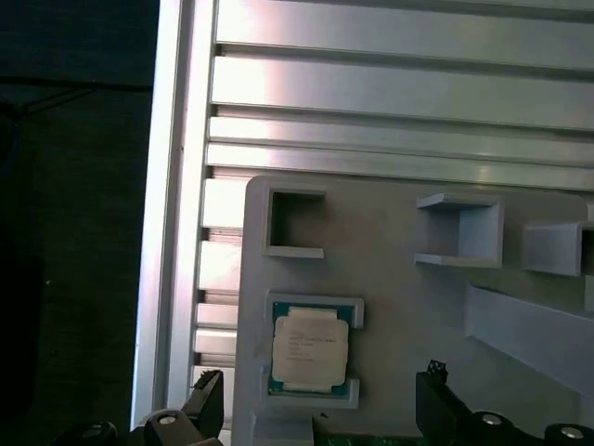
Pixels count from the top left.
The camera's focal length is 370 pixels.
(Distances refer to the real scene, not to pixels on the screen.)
line length point [572, 268] to point [350, 327] ... 12 cm
point [350, 327] depth ... 22 cm
larger camera distance point [497, 378] or point [572, 268] ... Point [497, 378]
point [161, 35] range from camera ... 24 cm
point [328, 80] camera distance ... 24 cm
